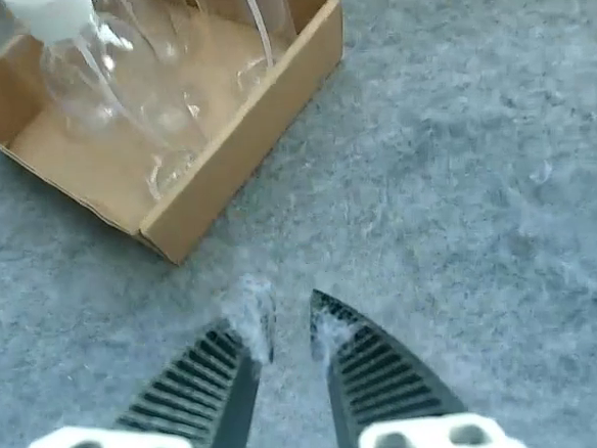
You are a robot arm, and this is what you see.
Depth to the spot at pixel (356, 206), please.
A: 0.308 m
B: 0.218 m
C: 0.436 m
B
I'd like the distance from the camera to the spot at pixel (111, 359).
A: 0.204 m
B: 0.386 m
A
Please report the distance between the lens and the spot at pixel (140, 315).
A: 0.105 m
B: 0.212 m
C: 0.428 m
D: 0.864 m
B
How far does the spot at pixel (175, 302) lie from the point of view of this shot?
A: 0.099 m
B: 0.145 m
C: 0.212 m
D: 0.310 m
C
